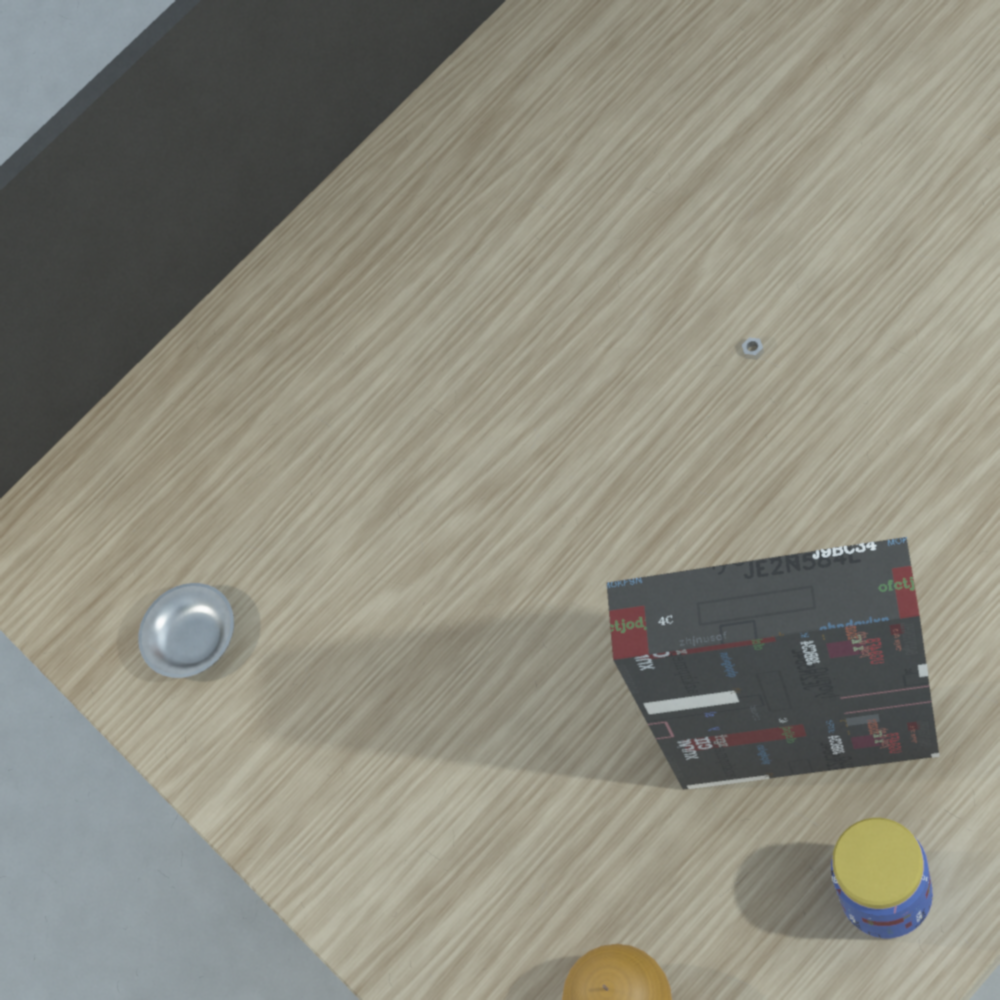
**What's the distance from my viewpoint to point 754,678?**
1.3 m

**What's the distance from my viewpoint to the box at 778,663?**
1.2 m

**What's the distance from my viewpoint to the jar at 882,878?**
1.3 m

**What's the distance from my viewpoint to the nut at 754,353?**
1.6 m

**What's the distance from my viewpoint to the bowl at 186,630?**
1.6 m

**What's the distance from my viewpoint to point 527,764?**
1.5 m

